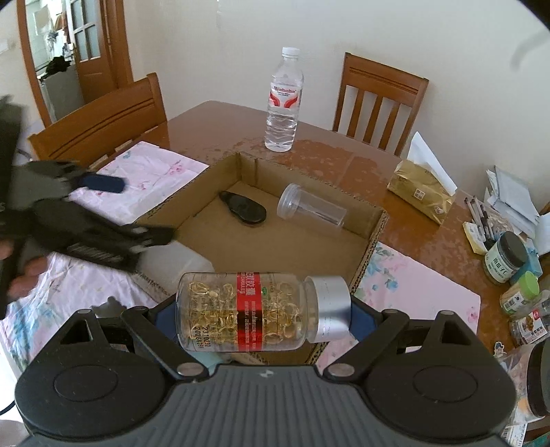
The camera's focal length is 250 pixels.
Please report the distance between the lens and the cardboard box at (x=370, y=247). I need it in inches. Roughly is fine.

11 inches

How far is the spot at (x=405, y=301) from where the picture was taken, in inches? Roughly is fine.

12 inches

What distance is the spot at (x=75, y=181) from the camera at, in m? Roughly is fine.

0.19 meters

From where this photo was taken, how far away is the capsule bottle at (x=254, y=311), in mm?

109 millimeters

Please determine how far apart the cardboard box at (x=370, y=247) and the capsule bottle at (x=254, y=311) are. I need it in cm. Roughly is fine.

21 centimeters

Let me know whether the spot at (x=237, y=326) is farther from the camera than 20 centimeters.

no

